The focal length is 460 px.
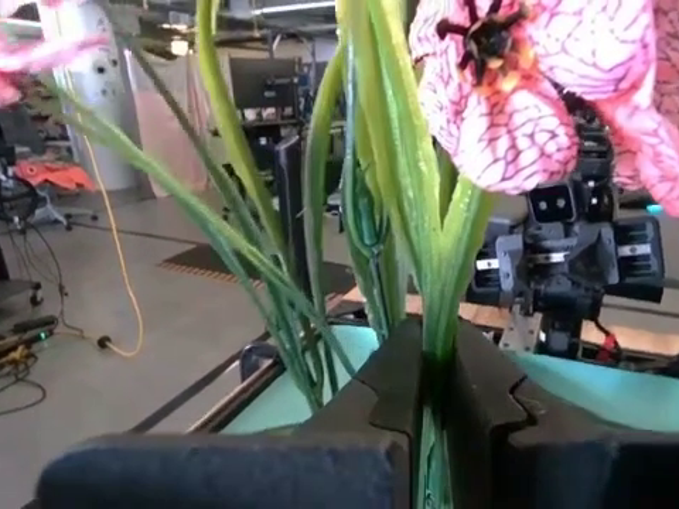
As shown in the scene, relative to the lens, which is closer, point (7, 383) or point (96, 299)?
point (7, 383)

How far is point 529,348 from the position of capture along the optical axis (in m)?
0.655

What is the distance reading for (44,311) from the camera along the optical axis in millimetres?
2990

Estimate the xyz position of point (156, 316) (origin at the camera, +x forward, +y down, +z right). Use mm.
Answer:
(2903, 376, -1107)

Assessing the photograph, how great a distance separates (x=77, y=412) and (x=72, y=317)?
1.048 meters

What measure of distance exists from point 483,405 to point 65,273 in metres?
4.086

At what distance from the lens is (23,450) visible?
187.5cm

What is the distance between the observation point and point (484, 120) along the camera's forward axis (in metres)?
0.077

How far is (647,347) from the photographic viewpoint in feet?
2.074

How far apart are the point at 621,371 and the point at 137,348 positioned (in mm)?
2479

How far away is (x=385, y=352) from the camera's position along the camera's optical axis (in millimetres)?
84

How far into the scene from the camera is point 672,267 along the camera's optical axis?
31.41 inches

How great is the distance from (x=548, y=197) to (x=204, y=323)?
256.0 cm

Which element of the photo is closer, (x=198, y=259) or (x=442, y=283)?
(x=442, y=283)

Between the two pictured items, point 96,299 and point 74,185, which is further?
point 74,185

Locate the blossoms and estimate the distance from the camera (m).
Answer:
(536, 85), 0.074 m

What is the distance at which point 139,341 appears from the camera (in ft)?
8.579

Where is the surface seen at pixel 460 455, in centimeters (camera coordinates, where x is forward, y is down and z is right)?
(7.6, 3.5, 2.1)
